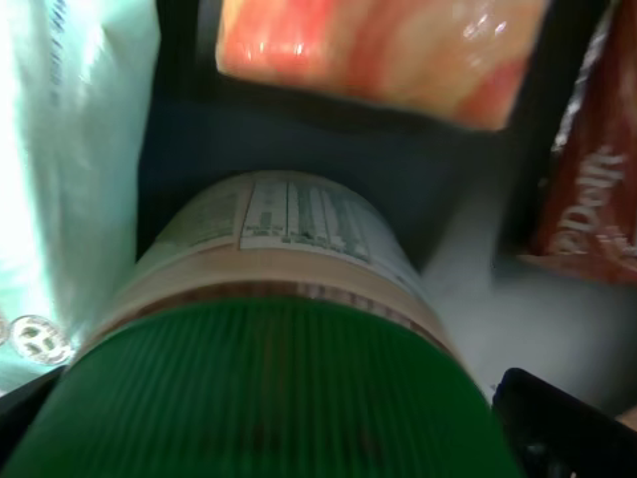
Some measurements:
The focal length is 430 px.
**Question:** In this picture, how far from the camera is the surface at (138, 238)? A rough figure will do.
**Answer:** 11 centimetres

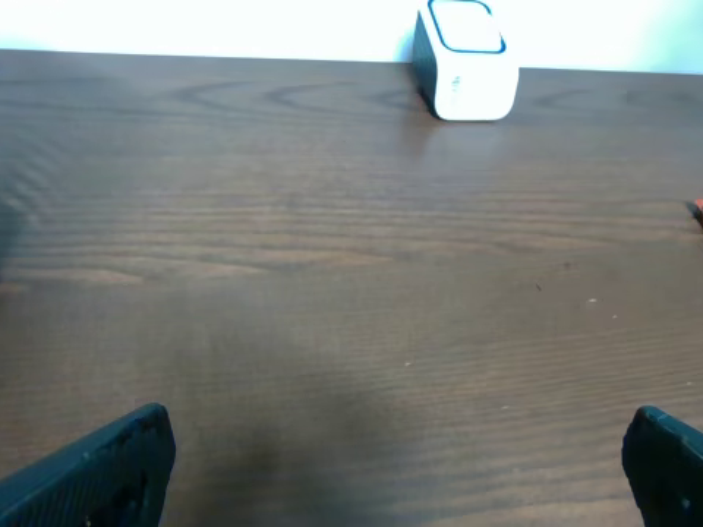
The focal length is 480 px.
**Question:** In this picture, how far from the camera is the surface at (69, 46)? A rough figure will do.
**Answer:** 53 centimetres

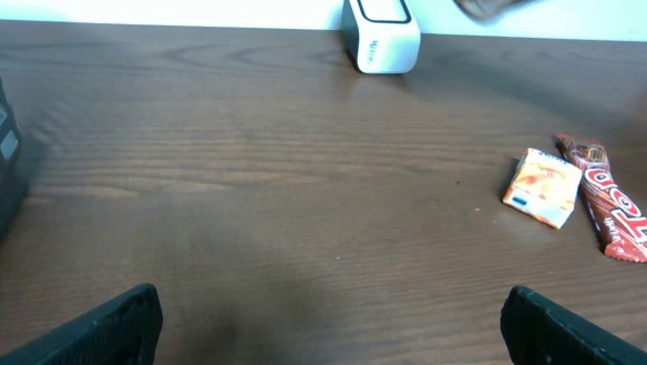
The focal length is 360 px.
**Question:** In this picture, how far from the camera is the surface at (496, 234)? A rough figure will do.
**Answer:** 31 centimetres

